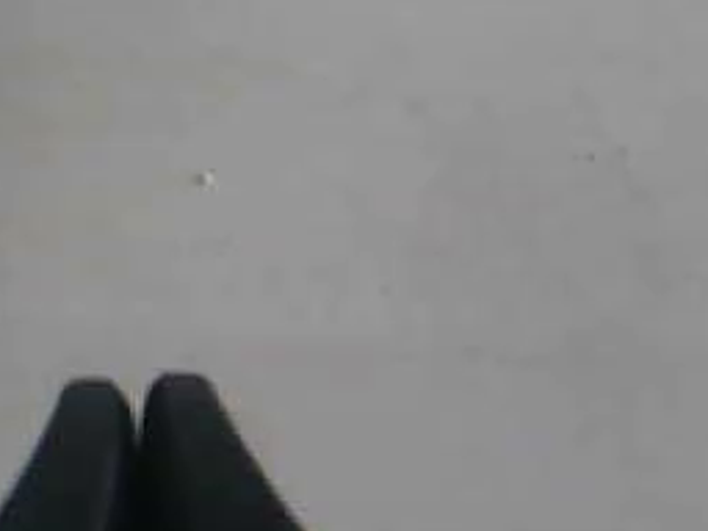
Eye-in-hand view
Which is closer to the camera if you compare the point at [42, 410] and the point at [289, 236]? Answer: the point at [42, 410]
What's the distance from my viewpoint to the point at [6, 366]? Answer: 34.7 centimeters
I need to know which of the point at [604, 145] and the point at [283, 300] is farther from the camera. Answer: the point at [604, 145]
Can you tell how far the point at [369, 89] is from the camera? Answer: 45.7 centimeters
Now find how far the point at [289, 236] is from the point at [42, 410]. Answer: 9.4 centimeters
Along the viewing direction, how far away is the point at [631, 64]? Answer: 48.5 centimeters
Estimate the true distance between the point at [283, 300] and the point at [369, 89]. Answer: 10.7 centimeters
